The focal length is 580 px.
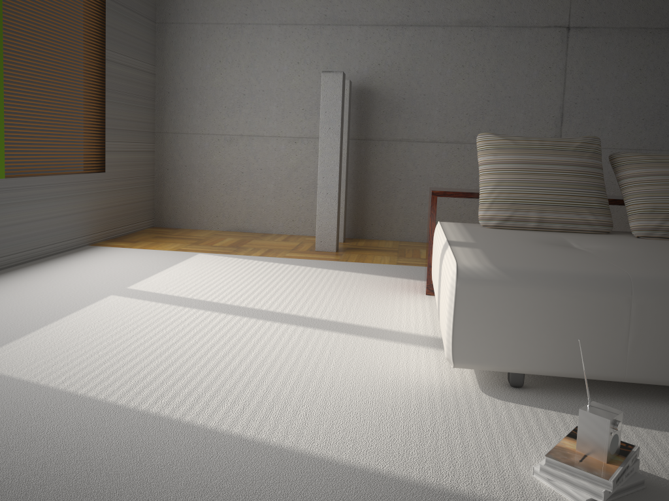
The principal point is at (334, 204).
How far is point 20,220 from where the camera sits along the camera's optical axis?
4374 millimetres

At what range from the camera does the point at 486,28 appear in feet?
19.8

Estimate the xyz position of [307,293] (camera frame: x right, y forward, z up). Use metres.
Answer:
(-0.18, 3.86, -0.60)

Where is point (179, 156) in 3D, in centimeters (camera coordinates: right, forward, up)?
(-176, 658, 54)

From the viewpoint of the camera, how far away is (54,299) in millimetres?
3484

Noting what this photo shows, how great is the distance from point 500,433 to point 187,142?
5.28 m

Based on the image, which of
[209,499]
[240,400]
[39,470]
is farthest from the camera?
[240,400]

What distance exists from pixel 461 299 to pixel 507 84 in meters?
4.27

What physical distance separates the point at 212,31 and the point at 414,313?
431 centimetres

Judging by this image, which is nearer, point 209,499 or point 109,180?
point 209,499

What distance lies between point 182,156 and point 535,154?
4199mm

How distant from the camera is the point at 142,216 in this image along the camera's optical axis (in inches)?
251

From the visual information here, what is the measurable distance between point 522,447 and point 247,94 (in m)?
5.18

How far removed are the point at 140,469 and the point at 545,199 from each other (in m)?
2.69

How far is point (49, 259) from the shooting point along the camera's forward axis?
15.2 feet

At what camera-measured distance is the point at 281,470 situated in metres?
1.72

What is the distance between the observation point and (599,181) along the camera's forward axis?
11.7 ft

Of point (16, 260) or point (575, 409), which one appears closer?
point (575, 409)

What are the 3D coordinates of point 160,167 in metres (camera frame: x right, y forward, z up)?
(-1.99, 6.62, 0.42)

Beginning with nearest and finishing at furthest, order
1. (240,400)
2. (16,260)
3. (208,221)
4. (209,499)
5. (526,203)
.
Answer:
(209,499)
(240,400)
(526,203)
(16,260)
(208,221)

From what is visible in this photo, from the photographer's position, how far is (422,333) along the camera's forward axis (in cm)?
309

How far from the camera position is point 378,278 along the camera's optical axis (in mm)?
4389

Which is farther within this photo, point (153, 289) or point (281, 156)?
point (281, 156)
